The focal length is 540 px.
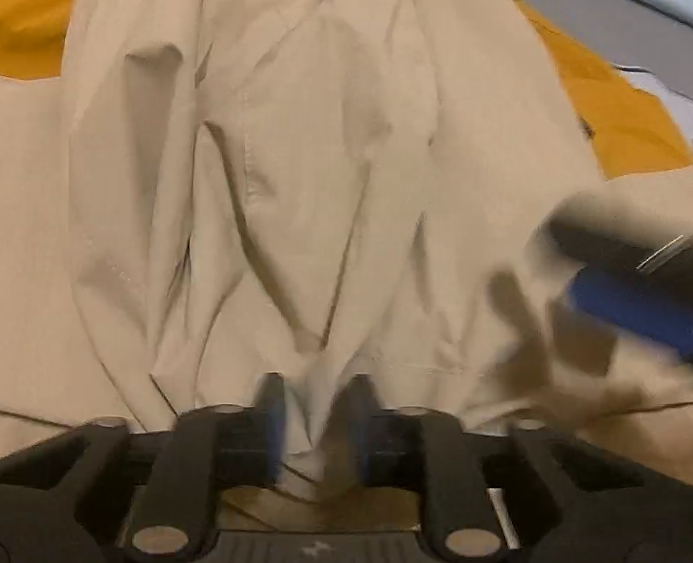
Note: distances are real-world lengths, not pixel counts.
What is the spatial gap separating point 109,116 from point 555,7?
0.44 metres

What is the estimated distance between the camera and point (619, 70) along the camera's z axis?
16.01 inches

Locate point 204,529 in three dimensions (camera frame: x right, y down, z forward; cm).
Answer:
(-1.8, 3.3, 6.3)

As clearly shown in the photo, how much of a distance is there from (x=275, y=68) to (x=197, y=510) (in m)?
0.15

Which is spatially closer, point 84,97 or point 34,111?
point 84,97

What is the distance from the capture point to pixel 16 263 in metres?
0.14

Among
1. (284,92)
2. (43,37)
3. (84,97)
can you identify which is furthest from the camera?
(43,37)

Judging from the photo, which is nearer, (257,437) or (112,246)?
(257,437)

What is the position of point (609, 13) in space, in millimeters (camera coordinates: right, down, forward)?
(298, -294, 482)

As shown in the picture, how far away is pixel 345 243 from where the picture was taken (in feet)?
0.54

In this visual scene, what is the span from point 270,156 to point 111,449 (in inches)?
4.27

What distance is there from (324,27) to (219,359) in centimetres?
12.7

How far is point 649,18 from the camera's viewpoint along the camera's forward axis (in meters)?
0.54

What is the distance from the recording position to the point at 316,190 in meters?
0.17

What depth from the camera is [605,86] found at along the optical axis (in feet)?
1.17

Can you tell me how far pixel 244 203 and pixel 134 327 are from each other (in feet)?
0.17

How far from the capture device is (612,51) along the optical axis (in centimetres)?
42.2

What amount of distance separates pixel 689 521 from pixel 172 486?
7.6cm

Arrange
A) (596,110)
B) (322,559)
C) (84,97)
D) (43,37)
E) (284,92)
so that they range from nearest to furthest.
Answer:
(322,559)
(84,97)
(284,92)
(43,37)
(596,110)

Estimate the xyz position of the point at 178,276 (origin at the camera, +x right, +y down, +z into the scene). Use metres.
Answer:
(-0.050, -0.001, 0.153)

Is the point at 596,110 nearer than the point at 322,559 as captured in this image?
No

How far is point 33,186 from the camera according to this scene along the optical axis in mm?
159

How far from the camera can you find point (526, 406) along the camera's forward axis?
0.17m
